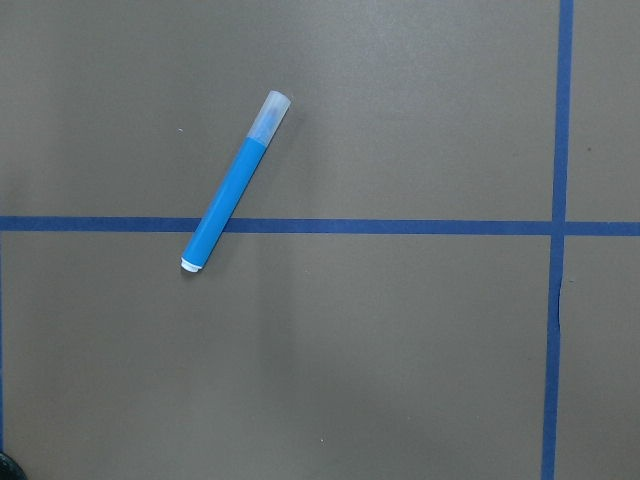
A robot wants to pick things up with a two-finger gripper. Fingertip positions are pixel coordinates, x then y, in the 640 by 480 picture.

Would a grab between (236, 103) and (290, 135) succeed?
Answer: No

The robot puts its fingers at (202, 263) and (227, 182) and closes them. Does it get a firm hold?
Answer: No

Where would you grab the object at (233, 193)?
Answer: [[212, 170], [260, 196]]

